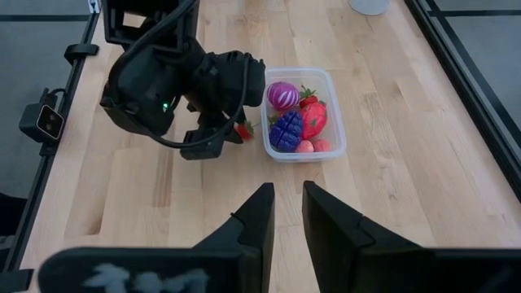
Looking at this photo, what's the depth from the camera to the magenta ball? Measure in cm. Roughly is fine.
43 centimetres
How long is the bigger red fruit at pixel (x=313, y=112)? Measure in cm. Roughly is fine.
5 centimetres
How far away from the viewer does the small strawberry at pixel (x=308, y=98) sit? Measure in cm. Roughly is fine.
45 centimetres
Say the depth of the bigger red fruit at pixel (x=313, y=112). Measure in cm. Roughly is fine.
41 centimetres
